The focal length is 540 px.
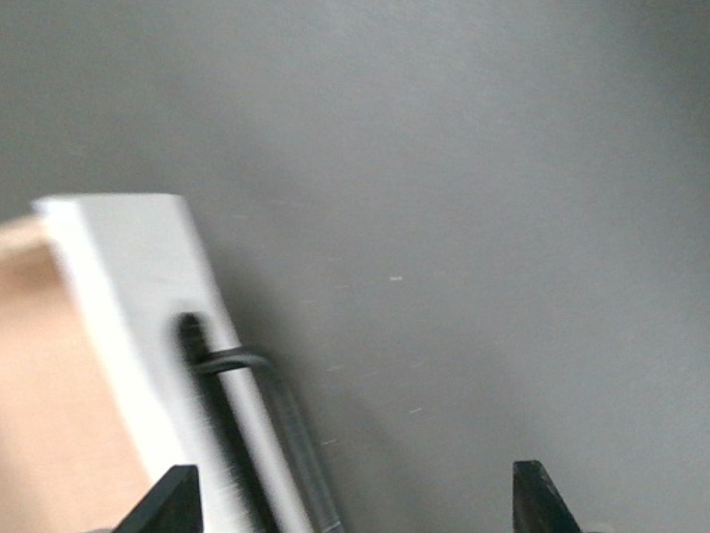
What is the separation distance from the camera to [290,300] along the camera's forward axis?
0.383m

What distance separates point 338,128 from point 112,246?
0.191m

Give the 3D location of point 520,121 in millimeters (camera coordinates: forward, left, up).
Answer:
(345, -106, 93)

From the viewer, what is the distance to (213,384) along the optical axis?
238 millimetres

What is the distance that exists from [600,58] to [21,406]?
0.391m

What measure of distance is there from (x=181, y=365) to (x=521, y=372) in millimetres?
235

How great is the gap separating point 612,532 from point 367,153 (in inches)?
12.68

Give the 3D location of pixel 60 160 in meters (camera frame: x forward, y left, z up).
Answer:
(0.394, 0.204, 0.074)

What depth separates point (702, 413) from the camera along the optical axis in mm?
350

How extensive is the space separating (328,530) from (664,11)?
16.54 inches

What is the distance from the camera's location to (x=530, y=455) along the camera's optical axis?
14.67 inches

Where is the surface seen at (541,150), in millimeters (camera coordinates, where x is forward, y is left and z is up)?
(345, -120, 75)

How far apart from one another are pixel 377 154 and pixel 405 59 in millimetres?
62

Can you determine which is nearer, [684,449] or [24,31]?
[684,449]

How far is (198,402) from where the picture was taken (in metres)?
0.227

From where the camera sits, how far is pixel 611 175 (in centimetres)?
34.0

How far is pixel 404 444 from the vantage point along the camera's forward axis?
1.264ft

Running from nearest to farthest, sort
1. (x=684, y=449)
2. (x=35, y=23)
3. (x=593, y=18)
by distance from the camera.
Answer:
(x=593, y=18)
(x=684, y=449)
(x=35, y=23)

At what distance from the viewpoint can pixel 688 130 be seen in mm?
330

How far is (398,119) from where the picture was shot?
0.356 metres

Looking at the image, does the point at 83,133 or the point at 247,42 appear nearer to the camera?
the point at 247,42

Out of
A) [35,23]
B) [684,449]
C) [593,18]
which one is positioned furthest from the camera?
[35,23]

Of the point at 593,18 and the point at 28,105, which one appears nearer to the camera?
the point at 593,18
